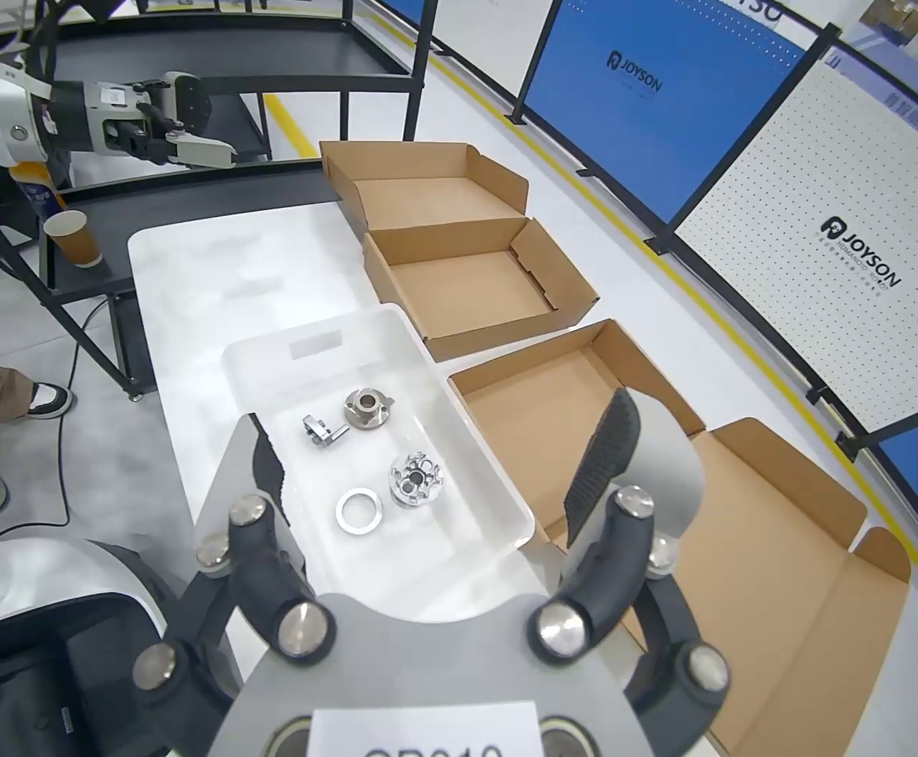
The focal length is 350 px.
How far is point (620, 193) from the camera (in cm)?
210.1
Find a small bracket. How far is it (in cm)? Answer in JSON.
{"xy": [320, 429], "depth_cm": 38.7}
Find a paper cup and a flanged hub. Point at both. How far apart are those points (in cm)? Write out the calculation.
Paper cup: at (74, 236), depth: about 62.7 cm
Flanged hub: at (366, 406), depth: about 42.5 cm
Difference across the image: about 68.3 cm
Depth difference = 62.7 - 42.5 = 20.2 cm
Straight-line distance = sqrt(difference across the image^2 + depth difference^2) = sqrt(68.3^2 + 20.2^2) = 71.2 cm
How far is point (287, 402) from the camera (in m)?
0.404
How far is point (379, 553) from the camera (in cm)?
35.2
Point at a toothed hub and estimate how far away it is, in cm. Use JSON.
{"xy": [415, 478], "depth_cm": 38.7}
